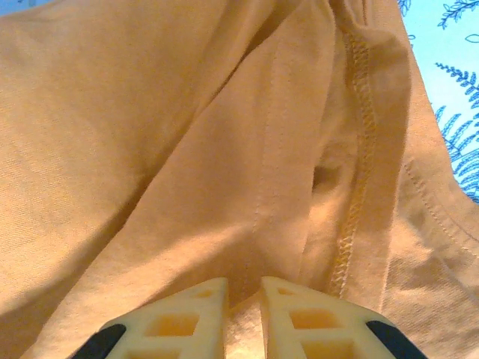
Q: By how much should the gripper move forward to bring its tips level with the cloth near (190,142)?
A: 3.0 centimeters
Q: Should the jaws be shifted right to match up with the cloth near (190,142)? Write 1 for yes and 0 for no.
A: 0
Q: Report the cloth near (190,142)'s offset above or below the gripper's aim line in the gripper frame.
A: up by 4.0 centimeters
